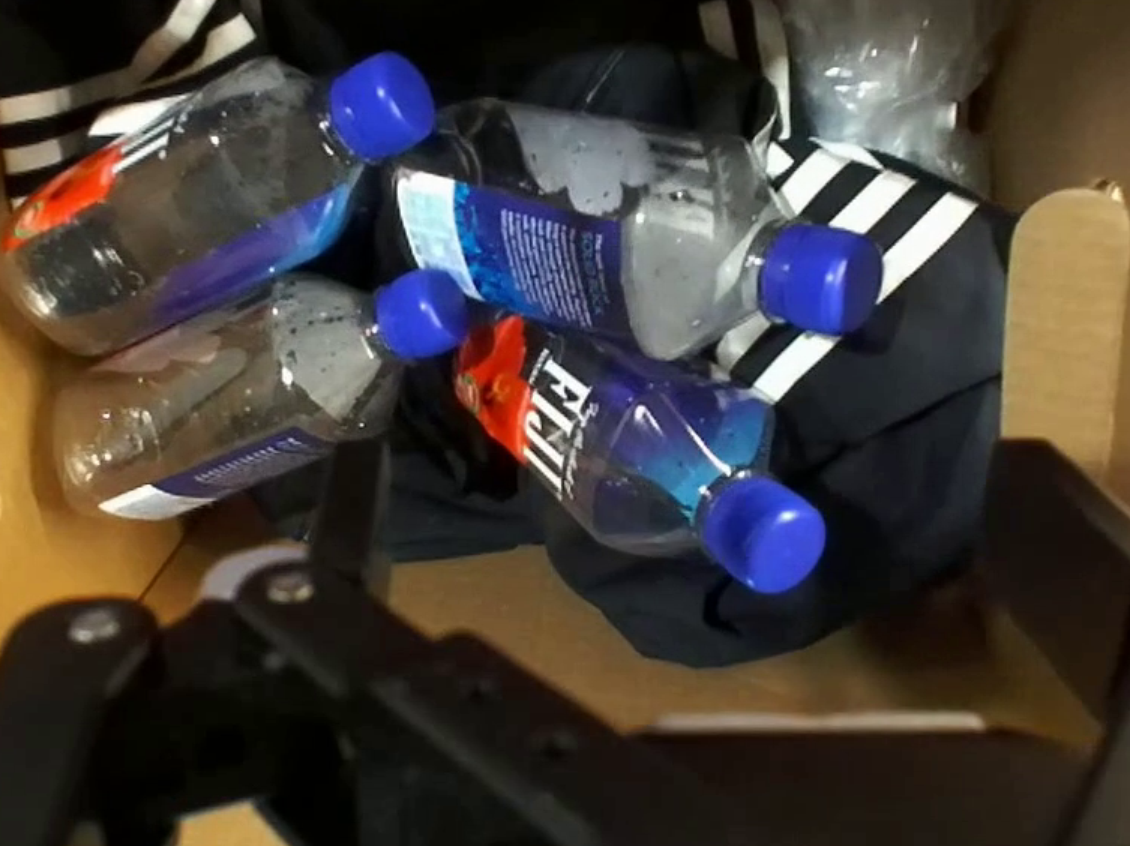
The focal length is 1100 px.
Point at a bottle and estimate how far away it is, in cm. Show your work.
Position in the image: (198, 209)
Edges: (168, 112), (269, 280)
Size in the image = sqrt((269 - 168)**2 + (280 - 112)**2) = 196 px
True size ~ 6.6 cm
Distance = focal length * true size / size in the image = 1100 * 6.6 / 196 = 37.0 cm
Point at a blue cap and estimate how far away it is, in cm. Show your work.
Position in the image: (378, 93)
Edges: (338, 134), (424, 80)
Size in the image = sqrt((424 - 338)**2 + (134 - 80)**2) = 102 px
True size ~ 3.3 cm
Distance = focal length * true size / size in the image = 1100 * 3.3 / 102 = 35.6 cm
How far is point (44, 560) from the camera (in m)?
0.455
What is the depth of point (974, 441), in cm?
35.3
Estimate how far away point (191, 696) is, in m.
0.110
